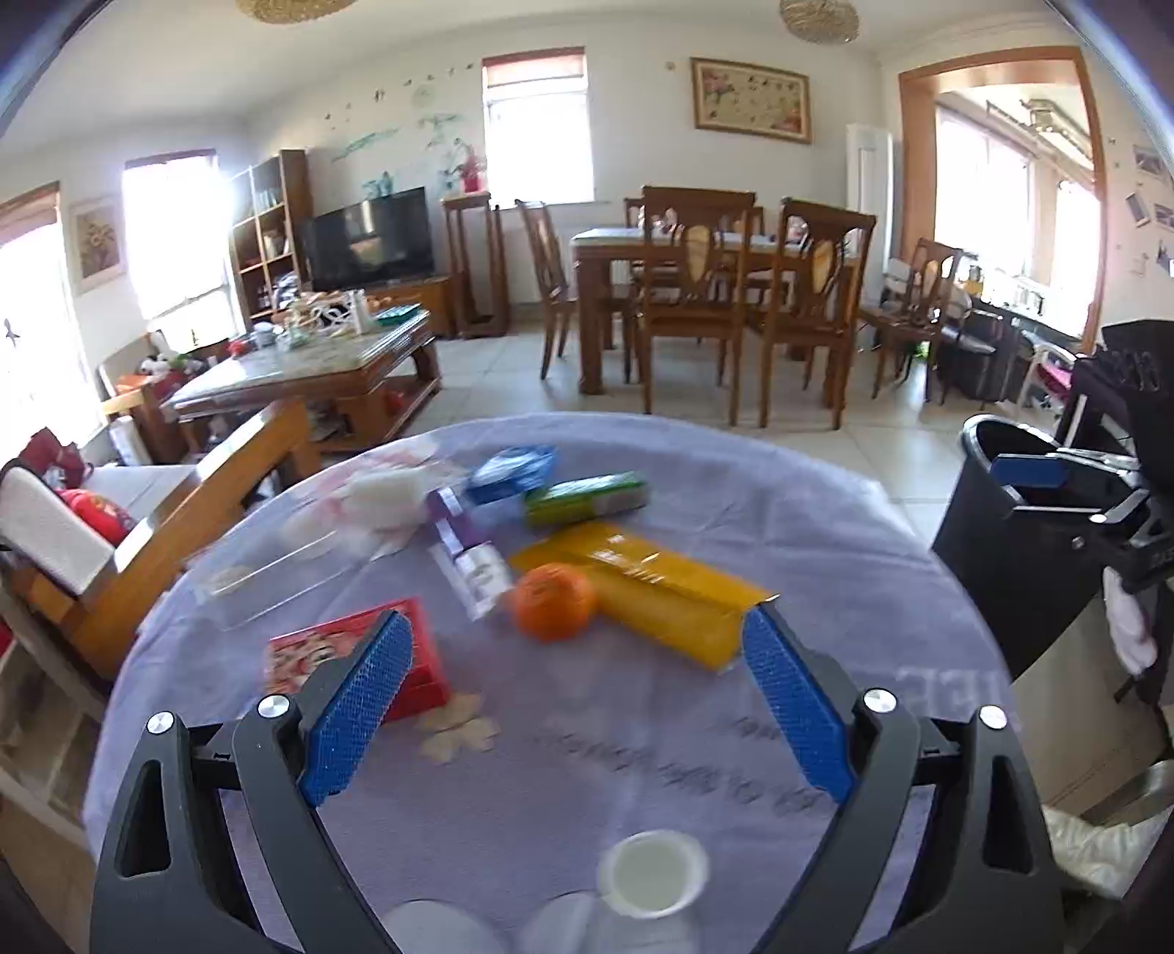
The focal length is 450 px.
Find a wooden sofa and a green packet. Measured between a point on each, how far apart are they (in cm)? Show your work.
Wooden sofa: pixel (191, 507), depth: about 65.3 cm
Green packet: pixel (588, 496), depth: about 28.7 cm
Offset in the image plane: about 76.3 cm
Depth offset = 65.3 - 28.7 = 36.6 cm
Distance = sqrt(offset in the image plane^2 + depth offset^2) = sqrt(76.3^2 + 36.6^2) = 84.6 cm
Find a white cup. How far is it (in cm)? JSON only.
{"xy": [654, 874], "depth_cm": 12.6}
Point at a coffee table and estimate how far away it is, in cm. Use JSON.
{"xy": [323, 360], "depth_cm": 166.5}
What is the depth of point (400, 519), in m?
0.278
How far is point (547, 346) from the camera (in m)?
2.267
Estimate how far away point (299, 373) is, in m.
1.606
